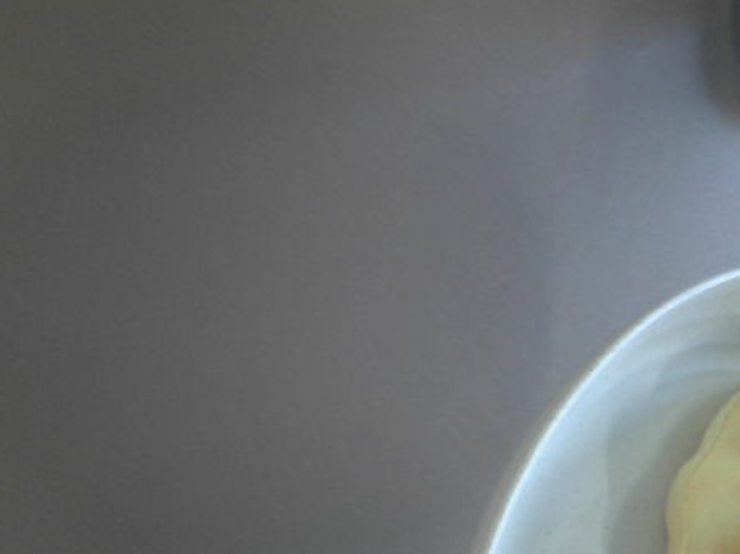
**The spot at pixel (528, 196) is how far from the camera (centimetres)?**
32 cm

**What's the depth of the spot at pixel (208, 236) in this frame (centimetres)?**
27 cm

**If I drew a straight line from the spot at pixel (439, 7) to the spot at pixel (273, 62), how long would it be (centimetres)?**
7 cm

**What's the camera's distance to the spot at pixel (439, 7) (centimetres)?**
31 cm

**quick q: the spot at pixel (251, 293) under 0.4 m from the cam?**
yes

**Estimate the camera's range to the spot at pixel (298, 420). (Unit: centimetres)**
28 cm

